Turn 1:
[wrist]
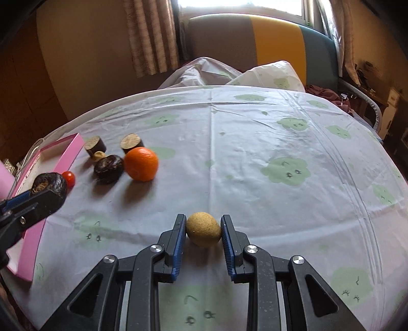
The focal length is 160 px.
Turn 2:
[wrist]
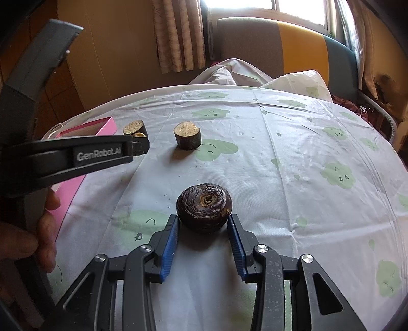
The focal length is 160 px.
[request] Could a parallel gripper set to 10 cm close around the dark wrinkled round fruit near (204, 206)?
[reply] Yes
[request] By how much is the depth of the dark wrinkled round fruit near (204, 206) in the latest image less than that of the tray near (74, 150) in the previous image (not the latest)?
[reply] 11.8 cm
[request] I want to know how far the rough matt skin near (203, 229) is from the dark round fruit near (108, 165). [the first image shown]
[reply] 14.6 cm
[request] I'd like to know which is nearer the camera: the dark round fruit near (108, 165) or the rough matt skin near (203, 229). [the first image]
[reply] The rough matt skin
